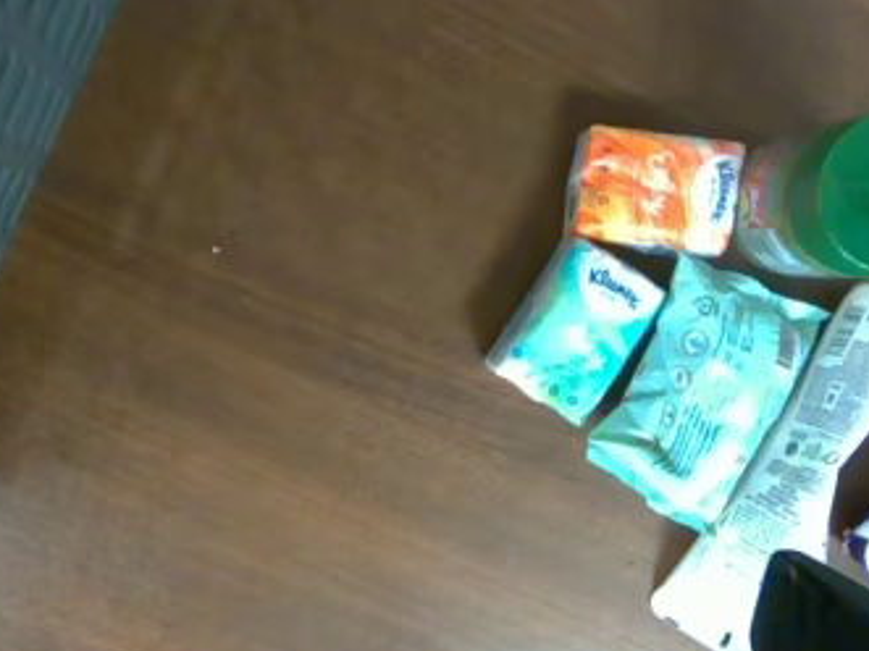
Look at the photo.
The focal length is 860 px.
Suppose you tipped the photo onto its side so its top edge faced right. Which of the small green packet at <681, 437> or the orange packet at <649, 195> would sit nearer the left edge?
the small green packet
With col = 1 - int(2 * x / width), which index would the small green packet at <681, 437> get, column 1 or column 0?
column 0
